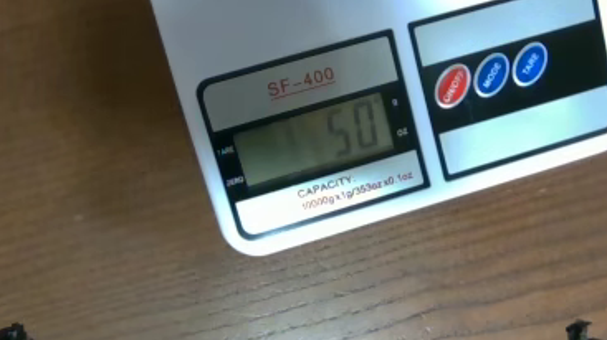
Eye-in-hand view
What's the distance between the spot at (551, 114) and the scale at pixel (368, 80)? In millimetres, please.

Somewhere around 67 mm.

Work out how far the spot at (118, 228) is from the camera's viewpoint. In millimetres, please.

The camera is 190 mm from the spot at (118, 228).

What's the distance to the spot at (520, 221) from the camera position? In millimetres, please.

It's 203 mm away.

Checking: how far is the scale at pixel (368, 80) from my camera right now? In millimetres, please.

Around 178 mm.

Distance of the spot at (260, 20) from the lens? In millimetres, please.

Its depth is about 172 mm.

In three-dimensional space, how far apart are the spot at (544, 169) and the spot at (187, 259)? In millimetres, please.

Roughly 131 mm.

